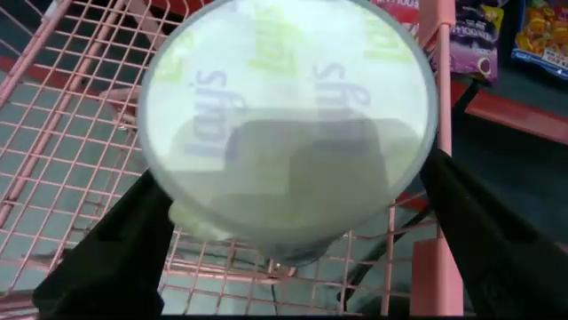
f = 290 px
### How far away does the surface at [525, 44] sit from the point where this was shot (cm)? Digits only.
46.7

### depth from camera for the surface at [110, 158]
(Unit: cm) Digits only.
89.1

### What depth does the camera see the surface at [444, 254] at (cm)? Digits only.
14.7

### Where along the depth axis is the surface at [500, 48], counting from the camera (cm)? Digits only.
49.3

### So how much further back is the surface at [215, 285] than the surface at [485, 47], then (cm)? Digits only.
32.9

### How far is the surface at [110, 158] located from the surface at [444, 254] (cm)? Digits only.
97.3

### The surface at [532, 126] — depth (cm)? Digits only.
48.6

